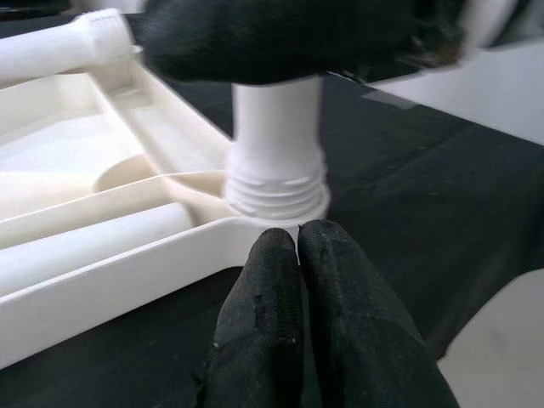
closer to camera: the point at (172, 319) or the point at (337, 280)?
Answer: The point at (337, 280).
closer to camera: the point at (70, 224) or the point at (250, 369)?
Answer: The point at (250, 369).
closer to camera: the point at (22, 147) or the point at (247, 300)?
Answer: The point at (247, 300).
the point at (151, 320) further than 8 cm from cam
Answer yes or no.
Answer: Yes.
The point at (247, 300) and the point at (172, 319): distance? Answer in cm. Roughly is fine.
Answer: About 14 cm.
